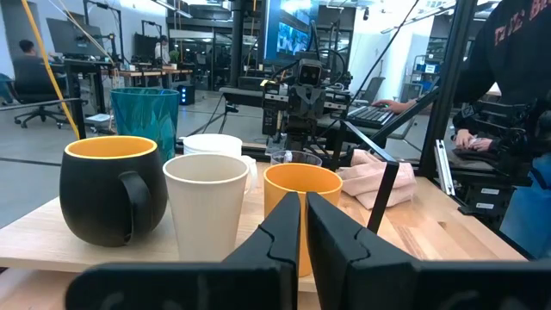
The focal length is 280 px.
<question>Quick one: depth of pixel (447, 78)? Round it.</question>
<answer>68 cm</answer>
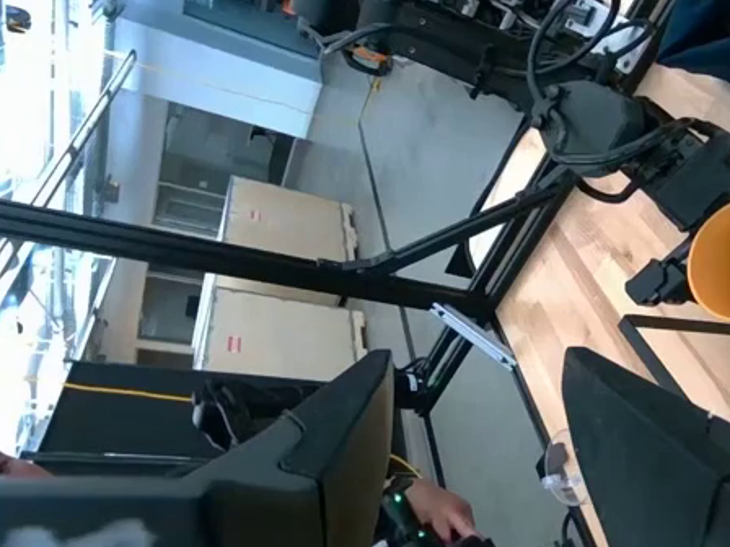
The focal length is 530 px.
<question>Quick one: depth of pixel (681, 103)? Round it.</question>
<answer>54 cm</answer>
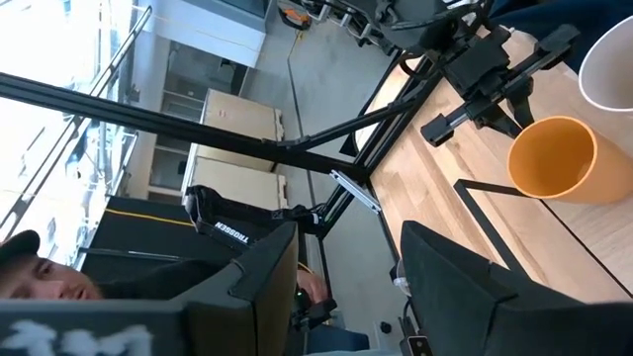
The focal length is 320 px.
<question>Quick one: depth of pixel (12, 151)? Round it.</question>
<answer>289 cm</answer>
